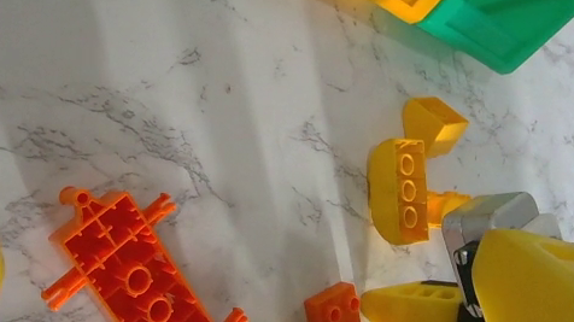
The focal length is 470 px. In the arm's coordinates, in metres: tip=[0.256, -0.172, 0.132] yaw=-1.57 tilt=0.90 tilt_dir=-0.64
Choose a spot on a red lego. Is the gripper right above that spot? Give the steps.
Red lego: pixel (332, 309)
Going straight down, the gripper lands at: (73, 217)
Offset right in the picture ≈ 0.143 m
Offset up in the picture ≈ -0.053 m
Picture right, in the arm's axes = (cos(yaw), sin(yaw)) = (cos(-1.57), sin(-1.57)) = (0.001, -1.000)
Picture up, in the arm's axes = (-sin(yaw), cos(yaw)) = (1.000, 0.001)
Move = offset right × picture right + offset up × picture up = 0.143 × (0.001, -1.000) + (-0.053) × (1.000, 0.001) = (-0.053, -0.143) m
New position = tip + move = (0.256, -0.172) + (-0.053, -0.143) = (0.203, -0.315) m
Length of the move = √((-0.053)² + (-0.143)²) = 0.153 m
Lined up (within 0.02 m)? 0.153 ≥ 0.02, so no
